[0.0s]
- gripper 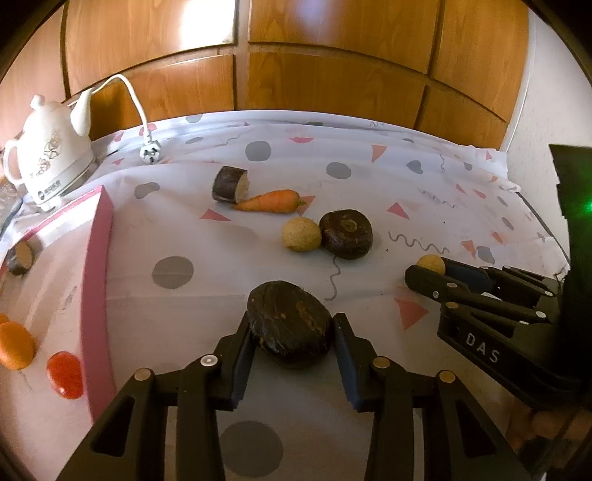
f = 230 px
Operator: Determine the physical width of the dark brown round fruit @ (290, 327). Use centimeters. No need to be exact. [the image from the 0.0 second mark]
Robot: 5 centimeters
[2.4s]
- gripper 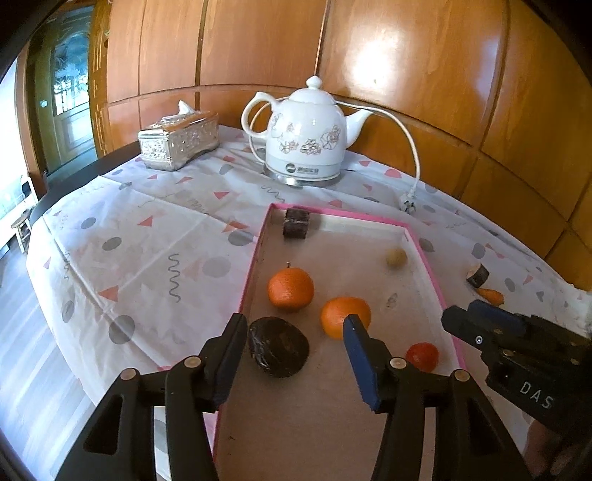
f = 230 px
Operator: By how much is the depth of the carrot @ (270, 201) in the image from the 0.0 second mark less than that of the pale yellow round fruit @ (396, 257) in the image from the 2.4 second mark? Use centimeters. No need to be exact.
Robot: 7 centimeters
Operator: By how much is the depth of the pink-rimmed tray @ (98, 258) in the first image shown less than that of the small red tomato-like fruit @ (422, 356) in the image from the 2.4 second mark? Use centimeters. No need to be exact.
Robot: 3 centimeters
